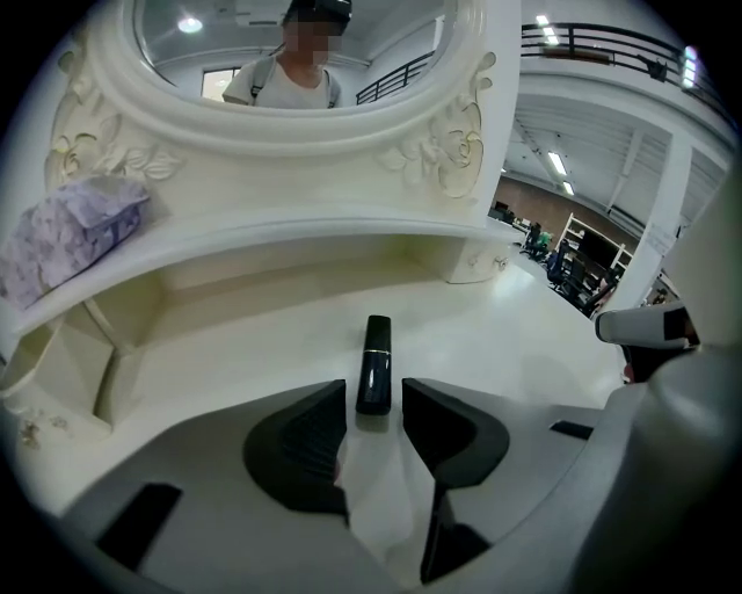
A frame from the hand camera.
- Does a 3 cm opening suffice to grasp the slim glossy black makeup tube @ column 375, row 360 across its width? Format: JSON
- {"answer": true}
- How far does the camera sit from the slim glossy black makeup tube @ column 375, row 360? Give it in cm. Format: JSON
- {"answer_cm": 10.9}
